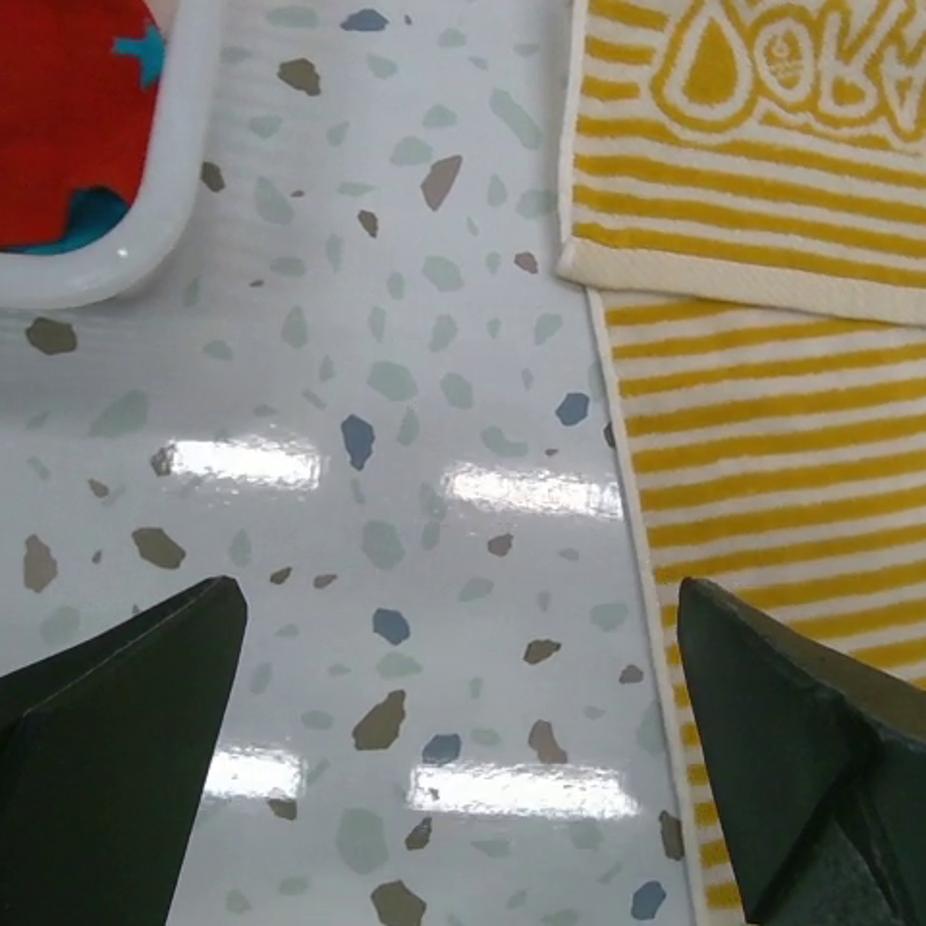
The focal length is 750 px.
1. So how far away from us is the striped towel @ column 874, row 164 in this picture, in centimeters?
33.9 cm
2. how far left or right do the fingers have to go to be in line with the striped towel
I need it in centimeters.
18.1 cm to the right
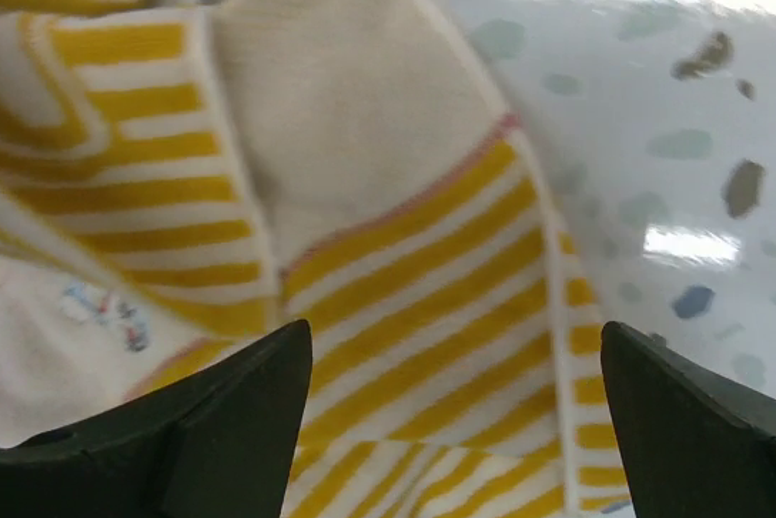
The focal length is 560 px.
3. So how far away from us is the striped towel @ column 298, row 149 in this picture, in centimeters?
19.5 cm
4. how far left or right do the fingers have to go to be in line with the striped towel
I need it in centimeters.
5.5 cm to the left
